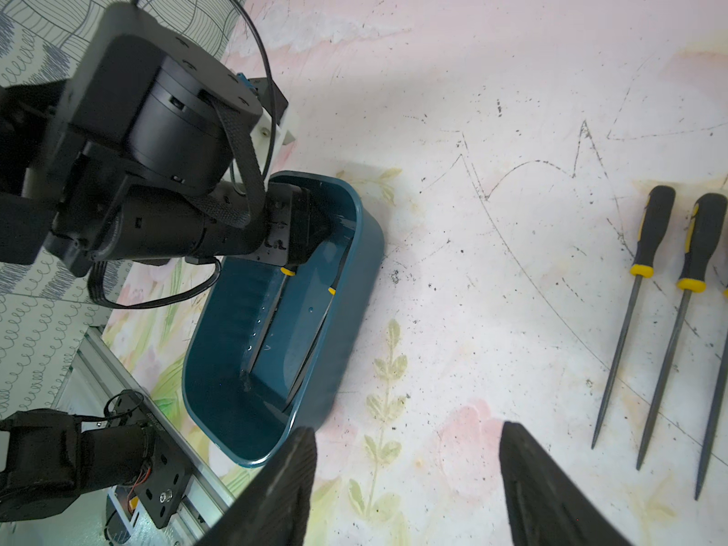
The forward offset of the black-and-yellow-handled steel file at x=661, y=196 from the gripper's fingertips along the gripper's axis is 15 cm.
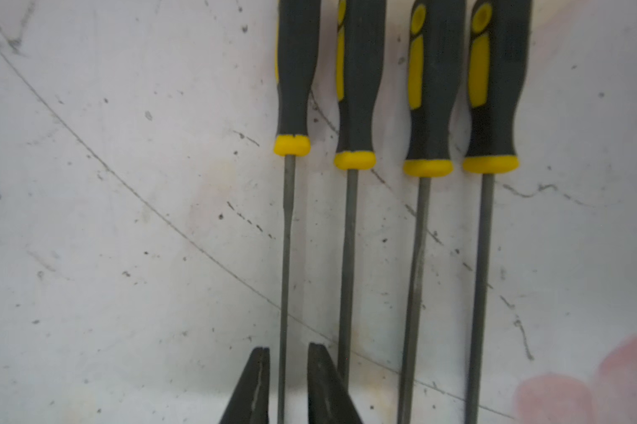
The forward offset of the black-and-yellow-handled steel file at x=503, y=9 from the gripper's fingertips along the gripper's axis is 5 cm.
